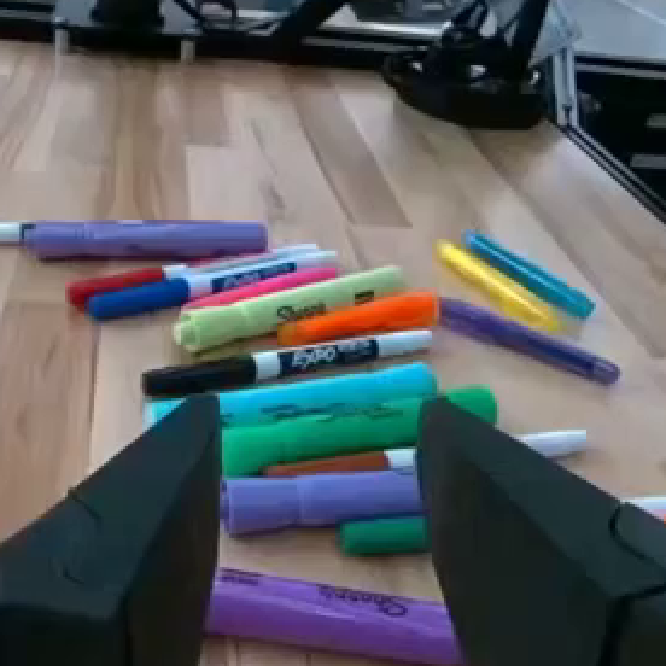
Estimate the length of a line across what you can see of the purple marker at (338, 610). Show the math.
Actual size ≈ 1.8 cm
Opposite edges: (333, 649), (342, 587)
Apparent size = √((342 − 333)² + (649 − 587)²) = 63 px
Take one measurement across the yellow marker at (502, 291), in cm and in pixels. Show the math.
Actual size ≈ 8.2 cm
Opposite edges: (437, 248), (559, 329)
Apparent size = √((559 − 437)² + (329 − 248)²) = 146 px
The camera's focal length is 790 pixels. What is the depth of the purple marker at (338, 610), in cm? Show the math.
Distance from the camera = focal length × actual size ÷ apparent size = 790 × 1.8 ÷ 63 = 22.6 cm
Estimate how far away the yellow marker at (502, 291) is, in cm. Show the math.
Distance from the camera = focal length × actual size ÷ apparent size = 790 × 8.2 ÷ 146 = 44.4 cm
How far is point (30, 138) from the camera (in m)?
0.52
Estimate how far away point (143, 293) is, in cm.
36.6
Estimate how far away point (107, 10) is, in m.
0.69
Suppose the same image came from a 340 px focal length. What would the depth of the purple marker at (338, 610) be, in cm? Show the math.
Distance from the camera = focal length × actual size ÷ apparent size = 340 × 1.8 ÷ 63 = 9.7 cm
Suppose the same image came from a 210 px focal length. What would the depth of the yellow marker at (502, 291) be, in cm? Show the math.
Distance from the camera = focal length × actual size ÷ apparent size = 210 × 8.2 ÷ 146 = 11.8 cm
